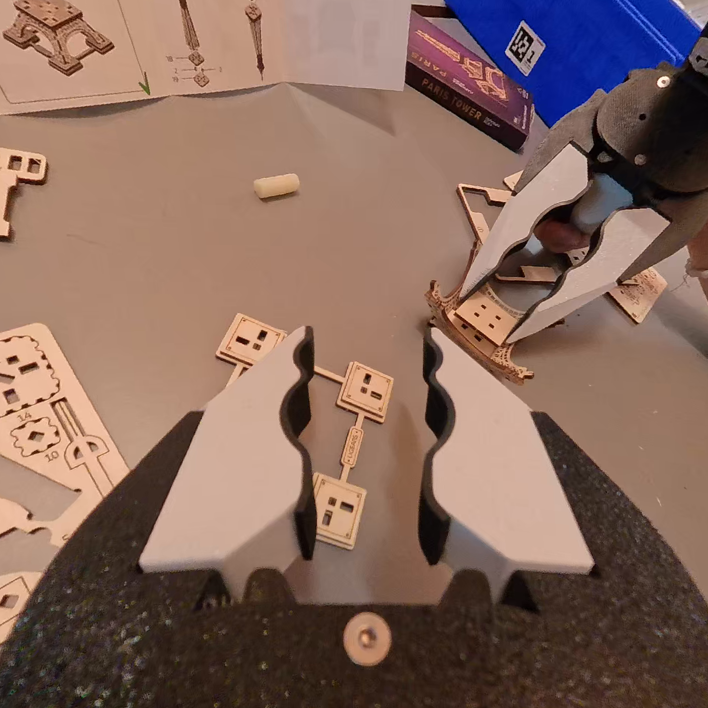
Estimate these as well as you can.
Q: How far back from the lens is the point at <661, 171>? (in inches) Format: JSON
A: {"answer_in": 8.0}
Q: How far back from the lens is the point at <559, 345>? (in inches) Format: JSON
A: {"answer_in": 10.4}
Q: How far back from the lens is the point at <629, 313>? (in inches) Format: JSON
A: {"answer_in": 12.1}
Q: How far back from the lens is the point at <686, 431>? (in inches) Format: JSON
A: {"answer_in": 10.6}
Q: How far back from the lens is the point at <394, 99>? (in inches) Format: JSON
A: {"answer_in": 13.2}
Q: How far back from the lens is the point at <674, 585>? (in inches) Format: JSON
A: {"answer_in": 2.2}
